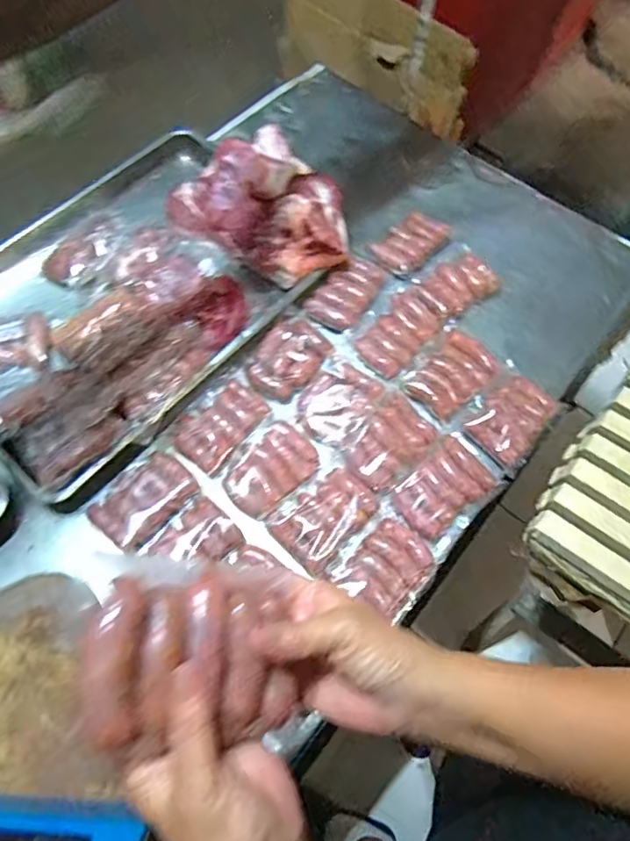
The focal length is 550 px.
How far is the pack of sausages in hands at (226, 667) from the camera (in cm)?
31.8
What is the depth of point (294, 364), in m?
0.795
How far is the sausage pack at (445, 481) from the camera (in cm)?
74.0
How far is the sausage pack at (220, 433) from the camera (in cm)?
76.7
